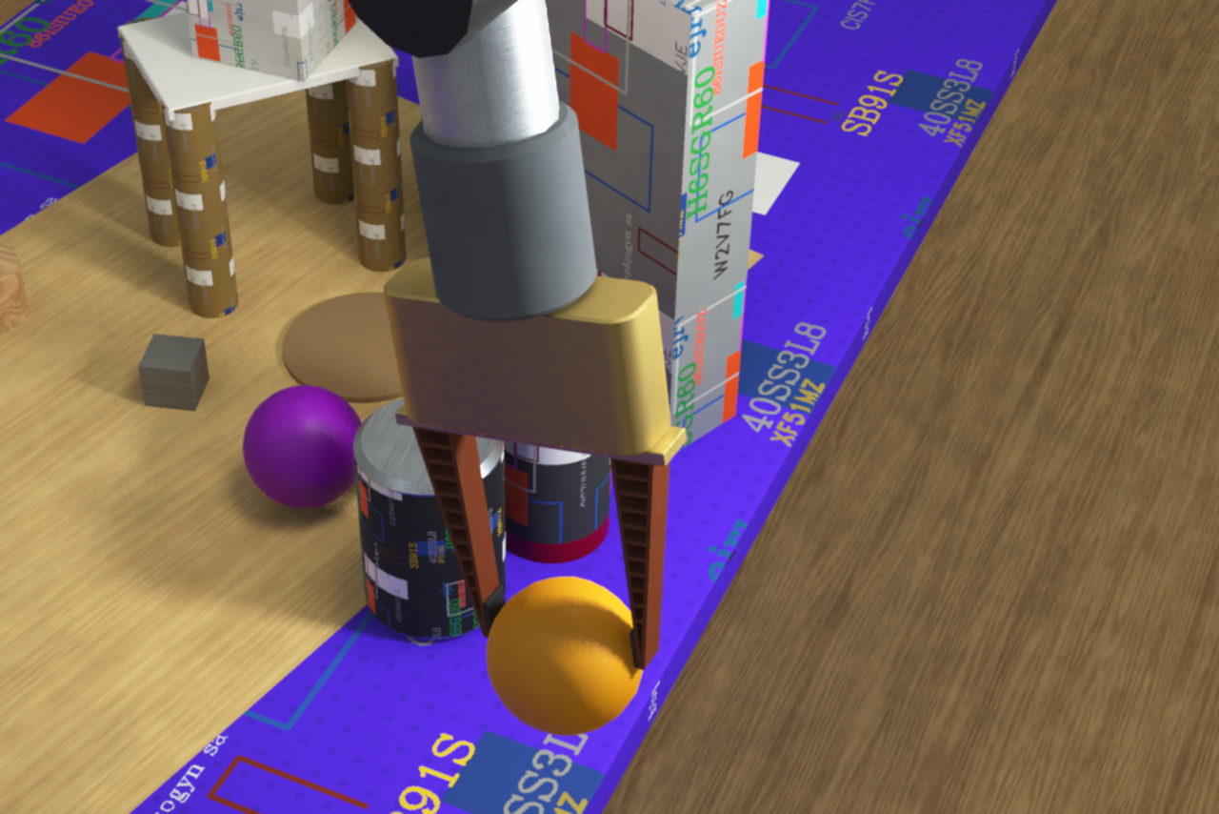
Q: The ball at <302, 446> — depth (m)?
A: Roughly 1.092 metres.
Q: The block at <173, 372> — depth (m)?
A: Roughly 1.178 metres.
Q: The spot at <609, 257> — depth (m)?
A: Roughly 1.126 metres.
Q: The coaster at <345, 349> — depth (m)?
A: Roughly 1.235 metres.
